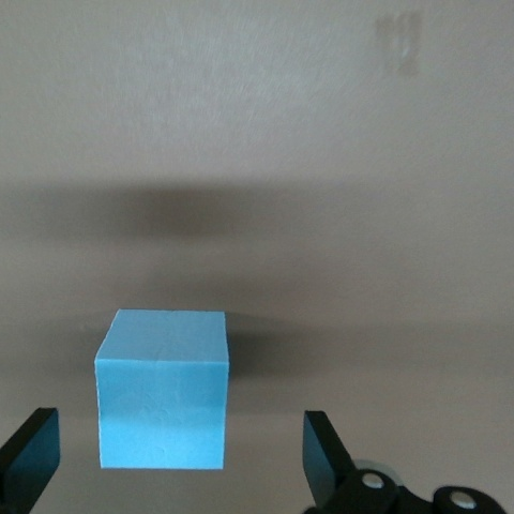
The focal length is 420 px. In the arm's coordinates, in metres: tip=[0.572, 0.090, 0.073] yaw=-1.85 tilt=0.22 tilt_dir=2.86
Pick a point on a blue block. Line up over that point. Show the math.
Blue block: at (161, 363)
Going straight down, the gripper lands at: (186, 378)
Gap right in the picture ~ -0.010 m
Gap up in the picture ~ 0.007 m
Picture right, in the arm's axes = (cos(yaw), sin(yaw)) = (cos(-1.85), sin(-1.85)) = (-0.276, -0.961)
Picture up, in the arm's axes = (-sin(yaw), cos(yaw)) = (0.961, -0.276)
Move = gap right * picture right + gap up * picture up = -0.010 * (-0.276, -0.961) + 0.007 * (0.961, -0.276) = (0.009, 0.008) m
Goal = tip + move = (0.572, 0.090) + (0.009, 0.008) = (0.581, 0.098) m
Length of the move = sqrt(0.009**2 + 0.008**2) = 0.012 m
Lined up already (within 0.02 m)? 0.012 < 0.02, so yes
